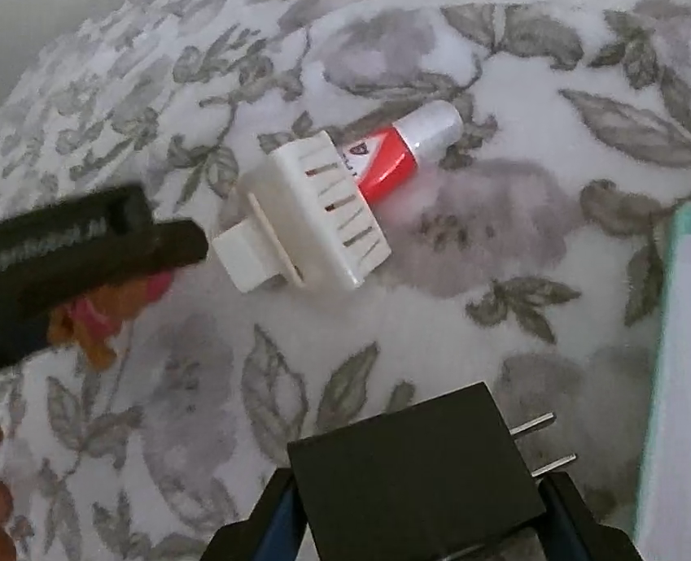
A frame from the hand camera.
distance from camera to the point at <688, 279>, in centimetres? 12.5cm
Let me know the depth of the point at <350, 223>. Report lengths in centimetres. 16.3cm
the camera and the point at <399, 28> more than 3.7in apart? yes
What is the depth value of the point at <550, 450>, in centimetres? 12.9cm
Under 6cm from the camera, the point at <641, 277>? no
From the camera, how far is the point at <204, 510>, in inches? 6.8in
